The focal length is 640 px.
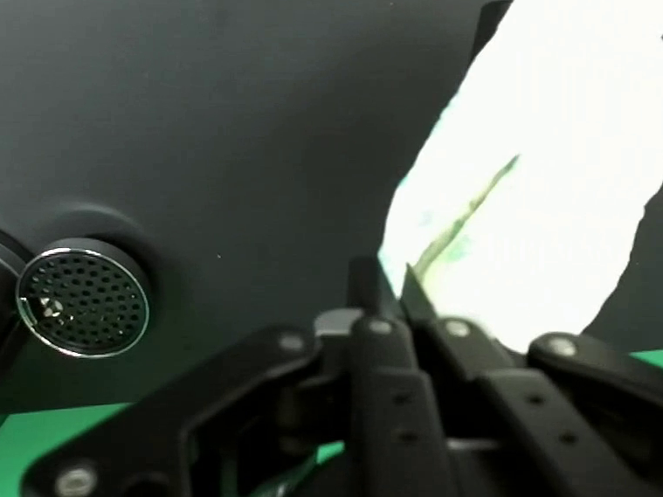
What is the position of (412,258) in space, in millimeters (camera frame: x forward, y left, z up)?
(165, -20, -2)

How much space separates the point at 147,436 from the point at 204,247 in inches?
13.96

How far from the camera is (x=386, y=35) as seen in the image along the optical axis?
1.233ft

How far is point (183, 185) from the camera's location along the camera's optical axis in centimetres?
41.6

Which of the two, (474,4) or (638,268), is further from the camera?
(638,268)

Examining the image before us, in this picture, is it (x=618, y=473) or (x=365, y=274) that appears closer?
(x=618, y=473)

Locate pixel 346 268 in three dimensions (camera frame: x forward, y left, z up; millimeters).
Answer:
(456, -10, -14)

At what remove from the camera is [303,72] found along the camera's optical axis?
38.3 cm

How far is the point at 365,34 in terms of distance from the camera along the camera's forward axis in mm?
374

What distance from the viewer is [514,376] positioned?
0.109m

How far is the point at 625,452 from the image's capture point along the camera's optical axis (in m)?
0.117

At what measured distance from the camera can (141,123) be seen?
393 millimetres

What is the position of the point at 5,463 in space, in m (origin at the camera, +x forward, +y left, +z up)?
(0.713, 0.375, -0.248)

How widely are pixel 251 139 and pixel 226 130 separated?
1.6 cm

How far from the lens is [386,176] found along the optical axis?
421 mm

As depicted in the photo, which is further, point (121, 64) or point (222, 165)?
point (222, 165)

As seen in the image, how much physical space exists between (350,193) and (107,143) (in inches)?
6.34

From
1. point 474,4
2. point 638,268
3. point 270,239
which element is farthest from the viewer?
point 638,268

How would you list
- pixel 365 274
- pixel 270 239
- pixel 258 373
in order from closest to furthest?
pixel 258 373 < pixel 365 274 < pixel 270 239

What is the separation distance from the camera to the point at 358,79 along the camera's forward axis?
0.388m

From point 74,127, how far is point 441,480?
1.219ft

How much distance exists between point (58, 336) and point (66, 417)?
1.104 ft

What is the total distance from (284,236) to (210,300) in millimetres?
77
